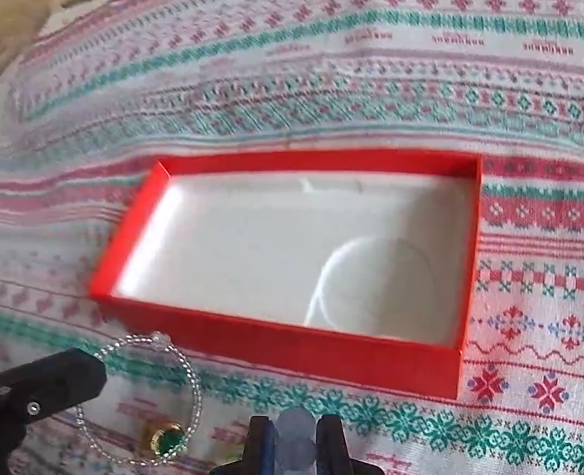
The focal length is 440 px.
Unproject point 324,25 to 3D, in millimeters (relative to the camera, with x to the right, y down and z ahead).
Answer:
(27, -187, 352)

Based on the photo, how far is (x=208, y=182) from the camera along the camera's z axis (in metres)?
0.243

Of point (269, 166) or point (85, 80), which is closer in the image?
point (269, 166)

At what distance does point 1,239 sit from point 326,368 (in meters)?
0.319

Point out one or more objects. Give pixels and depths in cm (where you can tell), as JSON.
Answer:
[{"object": "thin clear-bead bracelet", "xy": [181, 364]}, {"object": "red box", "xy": [288, 338], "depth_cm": 16.2}, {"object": "green stone", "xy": [168, 440], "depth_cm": 20.0}, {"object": "pale blue bead bracelet", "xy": [298, 461]}]

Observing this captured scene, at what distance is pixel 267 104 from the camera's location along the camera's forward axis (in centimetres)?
30.4

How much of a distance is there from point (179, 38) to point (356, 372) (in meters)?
0.392

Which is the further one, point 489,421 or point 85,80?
point 85,80

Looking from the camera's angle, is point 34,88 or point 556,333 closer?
point 556,333

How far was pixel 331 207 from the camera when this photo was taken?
0.208m

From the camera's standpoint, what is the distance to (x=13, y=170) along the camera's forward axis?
0.424 meters

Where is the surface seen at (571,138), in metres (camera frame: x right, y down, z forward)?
(0.166, -0.067, 0.223)

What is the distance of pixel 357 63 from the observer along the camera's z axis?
1.035 feet

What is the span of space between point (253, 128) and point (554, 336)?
0.230 meters

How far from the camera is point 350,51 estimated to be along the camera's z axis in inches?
12.78

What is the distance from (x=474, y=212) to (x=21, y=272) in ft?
1.019

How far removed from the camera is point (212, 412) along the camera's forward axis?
201mm

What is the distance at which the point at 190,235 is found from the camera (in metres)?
0.230
